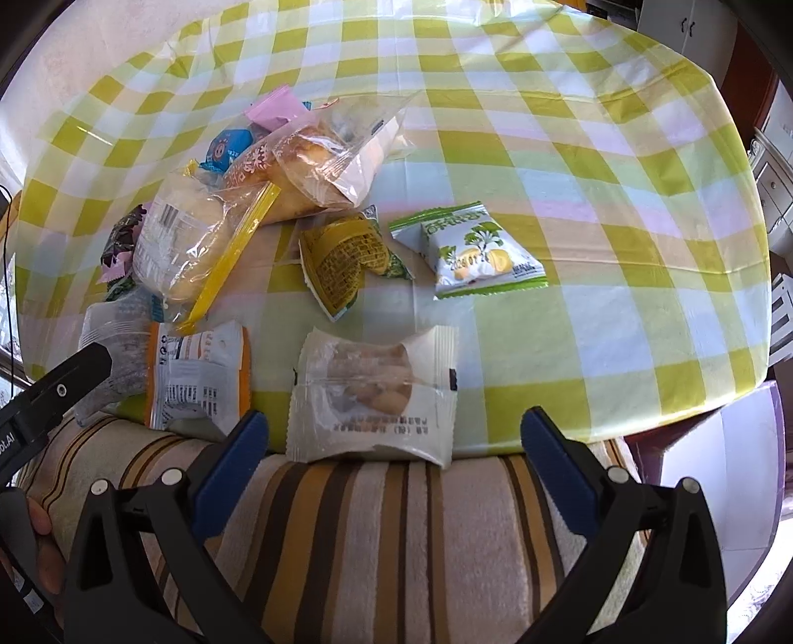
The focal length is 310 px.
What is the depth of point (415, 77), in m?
0.288
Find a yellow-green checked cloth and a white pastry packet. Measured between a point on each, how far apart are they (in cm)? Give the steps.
Yellow-green checked cloth: pixel (598, 146), depth ≈ 22.4 cm
White pastry packet: pixel (372, 401), depth ≈ 12.0 cm
Offset in the image plane ≈ 31.0 cm
Depth offset = 22.4 − 12.0 = 10.4 cm
Straight-line distance = √(offset in the image plane² + depth offset²) = √(31.0² + 10.4²) = 32.7 cm
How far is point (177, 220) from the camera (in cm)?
12.1
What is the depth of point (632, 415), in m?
0.125
